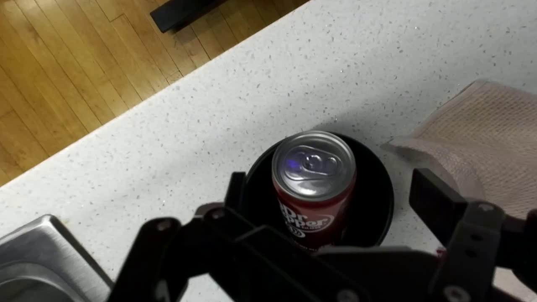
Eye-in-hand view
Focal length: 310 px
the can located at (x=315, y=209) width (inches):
2.2
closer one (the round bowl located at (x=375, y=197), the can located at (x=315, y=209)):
can
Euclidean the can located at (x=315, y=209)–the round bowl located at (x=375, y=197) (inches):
2.9
